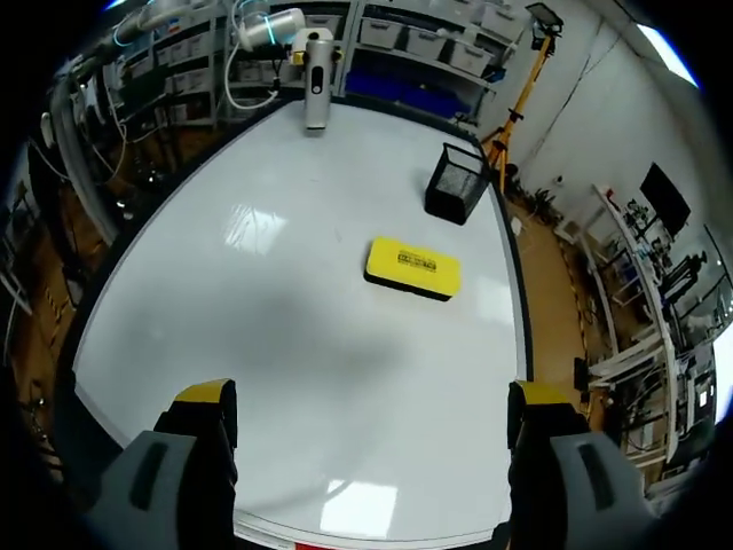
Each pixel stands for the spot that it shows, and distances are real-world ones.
Q1. What is the distance between the spot at pixel <247, 142> and the spot at pixel <196, 393>, measured point to point?
A1. Best guess: 50.6 centimeters.

Q2. I'm trying to tell which is farther from the camera, the spot at pixel <454, 182> or the spot at pixel <196, 393>.
A2. The spot at pixel <454, 182> lies farther out.

Q3. What depth would a depth sensor at the camera report for the spot at pixel <229, 354>?
A3. 19.8 centimeters, roughly.

Q4. Camera-to-spot at pixel <301, 418> range?
A4. I'd estimate 18.4 centimeters.

